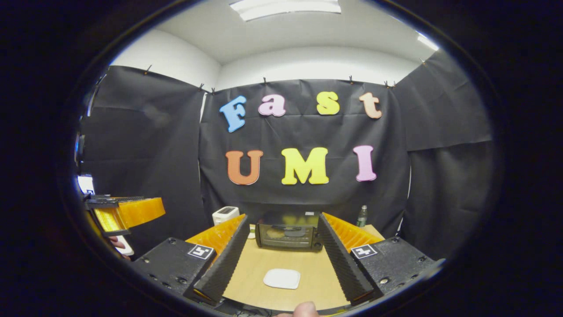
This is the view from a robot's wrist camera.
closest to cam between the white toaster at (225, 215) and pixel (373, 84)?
The white toaster at (225, 215).
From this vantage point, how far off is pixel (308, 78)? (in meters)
1.173 meters.
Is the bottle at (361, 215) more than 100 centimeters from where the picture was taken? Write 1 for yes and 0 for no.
0
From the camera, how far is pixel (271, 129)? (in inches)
42.8 inches.
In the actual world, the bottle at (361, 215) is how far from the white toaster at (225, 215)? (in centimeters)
86.3 centimeters.
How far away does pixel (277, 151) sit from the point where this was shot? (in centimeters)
107.8 centimeters.
